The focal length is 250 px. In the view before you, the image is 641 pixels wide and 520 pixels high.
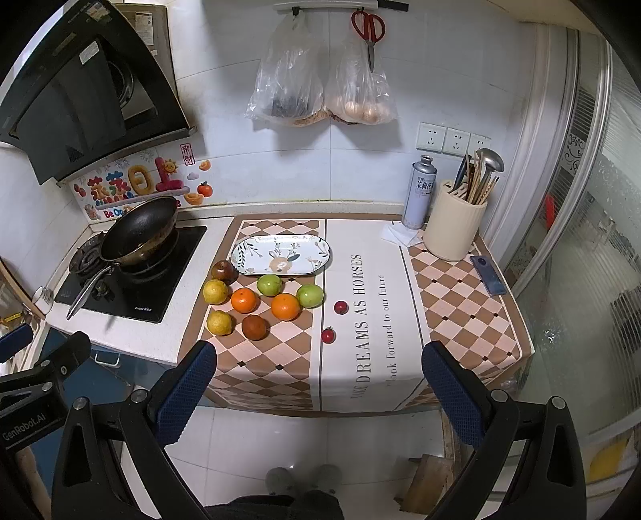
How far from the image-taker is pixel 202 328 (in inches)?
20.91

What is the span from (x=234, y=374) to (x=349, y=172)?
0.643 meters

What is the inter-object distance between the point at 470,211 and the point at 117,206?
1.295 meters

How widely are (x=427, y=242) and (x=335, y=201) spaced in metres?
0.328

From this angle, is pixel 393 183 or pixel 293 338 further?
pixel 393 183

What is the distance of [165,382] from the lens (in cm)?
7.3

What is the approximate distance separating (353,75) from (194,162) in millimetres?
559

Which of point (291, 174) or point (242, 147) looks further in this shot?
point (291, 174)

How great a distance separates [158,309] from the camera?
55.9cm

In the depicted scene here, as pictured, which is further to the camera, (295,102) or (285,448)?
(285,448)

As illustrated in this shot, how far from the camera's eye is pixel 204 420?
100.2cm

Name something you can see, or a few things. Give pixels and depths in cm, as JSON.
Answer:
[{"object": "spray can", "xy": [418, 192], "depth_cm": 66.8}, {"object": "utensil holder", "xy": [454, 230], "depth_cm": 58.7}, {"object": "plate", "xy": [281, 255], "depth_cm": 68.2}, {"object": "phone", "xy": [489, 275], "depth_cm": 61.0}]

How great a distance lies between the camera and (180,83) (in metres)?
0.471

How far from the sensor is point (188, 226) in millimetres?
815

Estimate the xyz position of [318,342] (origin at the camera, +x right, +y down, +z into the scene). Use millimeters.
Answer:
(-3, 150, 510)

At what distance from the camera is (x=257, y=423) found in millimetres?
1019

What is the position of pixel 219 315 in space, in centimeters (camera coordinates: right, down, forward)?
(-21.8, 9.7, 50.4)

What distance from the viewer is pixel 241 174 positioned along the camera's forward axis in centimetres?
73.0
